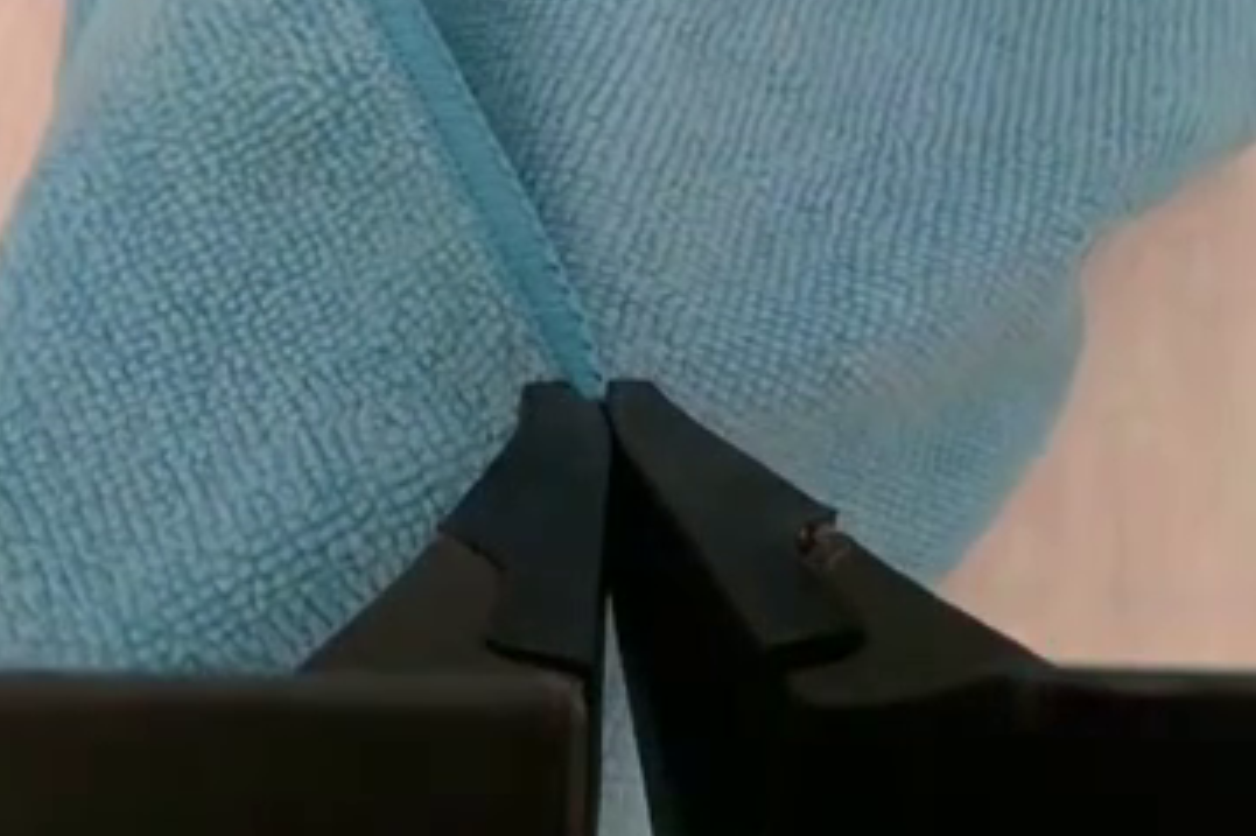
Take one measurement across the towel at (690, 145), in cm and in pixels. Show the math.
Physical size ≈ 15.5 cm
Opposite edges: (43, 145), (1240, 145)
Size in the image = 1240 - 43 = 1197 px
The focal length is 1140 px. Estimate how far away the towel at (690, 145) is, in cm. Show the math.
Depth = focal length · physical size / size in the image = 1140 · 15.5 / 1197 = 14.8 cm
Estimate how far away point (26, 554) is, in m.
0.111
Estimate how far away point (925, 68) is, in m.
0.151
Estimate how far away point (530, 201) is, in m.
0.135
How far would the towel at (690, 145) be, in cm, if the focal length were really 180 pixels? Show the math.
Depth = focal length · physical size / size in the image = 180 · 15.5 / 1197 = 2.3 cm
